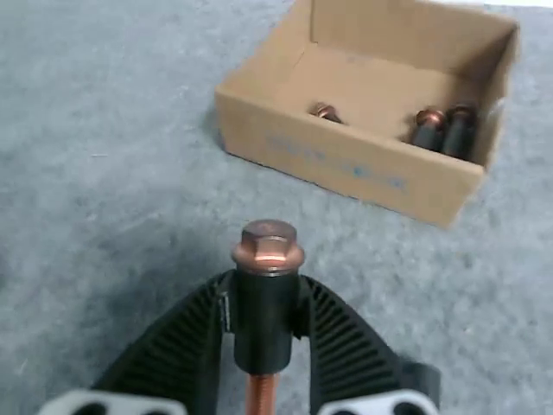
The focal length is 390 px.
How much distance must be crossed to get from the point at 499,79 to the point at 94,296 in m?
0.28

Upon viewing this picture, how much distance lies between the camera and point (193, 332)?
0.10 meters

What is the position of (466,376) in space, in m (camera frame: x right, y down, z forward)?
(0.084, 0.079, 0.182)

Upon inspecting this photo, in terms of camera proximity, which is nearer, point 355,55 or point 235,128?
point 235,128

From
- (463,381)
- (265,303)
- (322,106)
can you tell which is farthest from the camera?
(322,106)

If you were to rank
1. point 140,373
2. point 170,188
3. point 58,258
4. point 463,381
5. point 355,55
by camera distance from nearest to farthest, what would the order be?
point 140,373 → point 463,381 → point 58,258 → point 170,188 → point 355,55

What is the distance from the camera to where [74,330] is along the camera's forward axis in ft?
0.67

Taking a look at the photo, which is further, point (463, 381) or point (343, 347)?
point (463, 381)

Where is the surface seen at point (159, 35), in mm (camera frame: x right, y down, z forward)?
(-125, -170, 386)

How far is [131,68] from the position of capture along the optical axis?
35.1cm

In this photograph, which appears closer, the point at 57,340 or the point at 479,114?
the point at 57,340

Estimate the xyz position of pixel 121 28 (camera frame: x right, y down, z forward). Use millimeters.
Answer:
(-167, -181, 395)

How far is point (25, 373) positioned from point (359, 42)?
1.047 ft

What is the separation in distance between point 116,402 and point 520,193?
25.6cm

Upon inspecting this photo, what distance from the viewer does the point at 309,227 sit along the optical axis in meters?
0.24

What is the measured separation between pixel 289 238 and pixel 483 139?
170 millimetres

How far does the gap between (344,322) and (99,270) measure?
17.4 cm

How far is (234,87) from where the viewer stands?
248 mm

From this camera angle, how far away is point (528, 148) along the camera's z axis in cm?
27.2

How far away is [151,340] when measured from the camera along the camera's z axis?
90mm

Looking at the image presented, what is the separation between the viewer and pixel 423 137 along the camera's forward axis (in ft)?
0.85

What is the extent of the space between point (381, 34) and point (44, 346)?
0.31 metres

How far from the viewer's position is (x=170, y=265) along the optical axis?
8.88 inches
